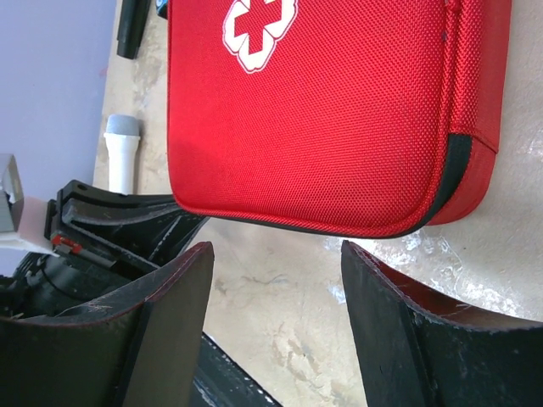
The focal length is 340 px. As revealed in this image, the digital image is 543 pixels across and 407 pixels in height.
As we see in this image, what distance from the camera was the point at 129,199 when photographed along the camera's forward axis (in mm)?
285

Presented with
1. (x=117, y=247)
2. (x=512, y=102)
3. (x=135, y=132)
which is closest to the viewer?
(x=512, y=102)

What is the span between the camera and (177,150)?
26.8 centimetres

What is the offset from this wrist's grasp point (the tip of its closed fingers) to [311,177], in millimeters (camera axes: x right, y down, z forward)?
(20, -35, 36)

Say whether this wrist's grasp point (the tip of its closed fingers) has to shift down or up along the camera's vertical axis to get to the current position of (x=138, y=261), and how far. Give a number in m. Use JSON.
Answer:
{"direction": "down", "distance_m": 0.025}

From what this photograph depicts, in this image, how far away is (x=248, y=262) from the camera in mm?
362

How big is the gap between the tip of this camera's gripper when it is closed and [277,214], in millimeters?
55

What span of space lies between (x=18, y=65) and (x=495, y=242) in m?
0.70

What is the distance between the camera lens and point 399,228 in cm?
15.9

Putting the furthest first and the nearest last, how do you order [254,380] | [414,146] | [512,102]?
1. [254,380]
2. [512,102]
3. [414,146]

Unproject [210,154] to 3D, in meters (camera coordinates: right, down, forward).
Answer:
(-0.048, -0.039, 0.239)

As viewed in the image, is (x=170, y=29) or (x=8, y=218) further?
(x=170, y=29)

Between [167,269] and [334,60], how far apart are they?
5.26 inches

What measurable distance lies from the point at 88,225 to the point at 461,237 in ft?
0.88

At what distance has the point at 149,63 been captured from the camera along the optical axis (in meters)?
0.49

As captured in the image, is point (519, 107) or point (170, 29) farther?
point (170, 29)

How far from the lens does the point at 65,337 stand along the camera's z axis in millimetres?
47

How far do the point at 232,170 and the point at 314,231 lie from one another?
7.3 cm

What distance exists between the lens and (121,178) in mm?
496

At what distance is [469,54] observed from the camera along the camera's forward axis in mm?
137

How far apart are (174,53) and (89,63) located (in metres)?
0.46

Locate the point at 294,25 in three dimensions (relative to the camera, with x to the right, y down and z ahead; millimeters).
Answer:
(9, -103, 187)

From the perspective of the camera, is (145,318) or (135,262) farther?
(135,262)

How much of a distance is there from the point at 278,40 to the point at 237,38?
37mm

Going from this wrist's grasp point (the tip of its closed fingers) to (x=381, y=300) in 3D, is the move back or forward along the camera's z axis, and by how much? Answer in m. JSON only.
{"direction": "back", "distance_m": 0.057}

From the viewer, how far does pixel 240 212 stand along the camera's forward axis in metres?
0.22

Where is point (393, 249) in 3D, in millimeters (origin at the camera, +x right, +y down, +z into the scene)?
(89, 32, 258)
